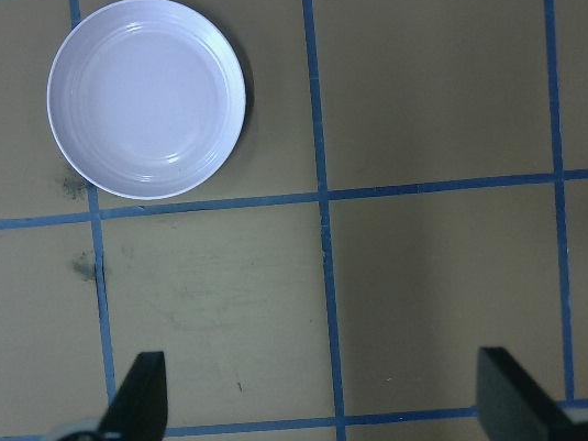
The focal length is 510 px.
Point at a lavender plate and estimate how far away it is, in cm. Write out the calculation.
Location: (148, 98)
Edge pixels: (46, 98), (246, 98)
Size in the image = 246 − 46 = 200 px
Real size ≈ 19.9 cm
Distance = focal length × real size / size in the image = 510 × 19.9 / 200 = 50.7 cm
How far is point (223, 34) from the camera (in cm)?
52.3
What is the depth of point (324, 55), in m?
0.520
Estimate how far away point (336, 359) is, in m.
0.531
